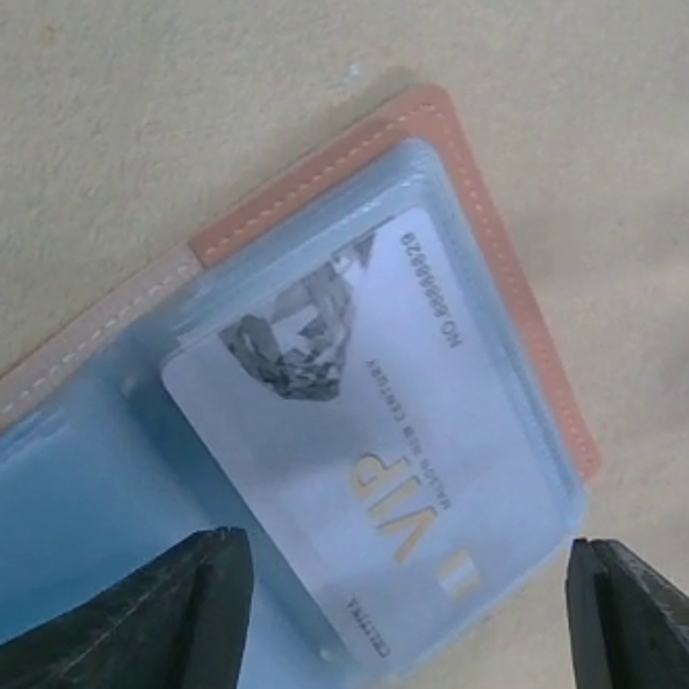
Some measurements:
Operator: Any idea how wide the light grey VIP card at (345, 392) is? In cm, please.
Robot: Somewhere near 5.8 cm.
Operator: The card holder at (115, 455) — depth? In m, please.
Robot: Its depth is about 0.146 m.
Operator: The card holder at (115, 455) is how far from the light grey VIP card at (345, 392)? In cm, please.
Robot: Roughly 4.1 cm in a straight line.
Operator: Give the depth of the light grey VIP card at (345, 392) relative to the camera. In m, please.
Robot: About 0.164 m.
